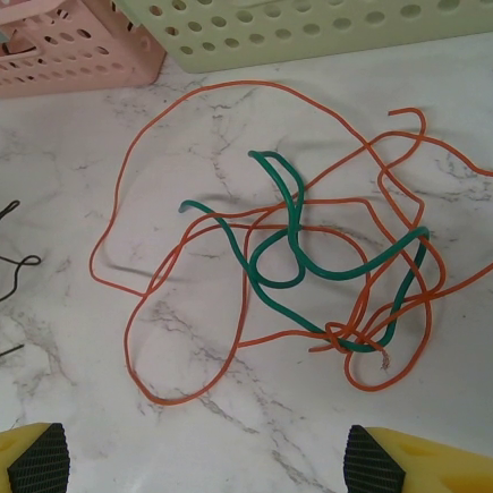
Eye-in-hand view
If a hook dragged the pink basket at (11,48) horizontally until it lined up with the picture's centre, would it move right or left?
right
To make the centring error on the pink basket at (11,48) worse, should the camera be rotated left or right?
right
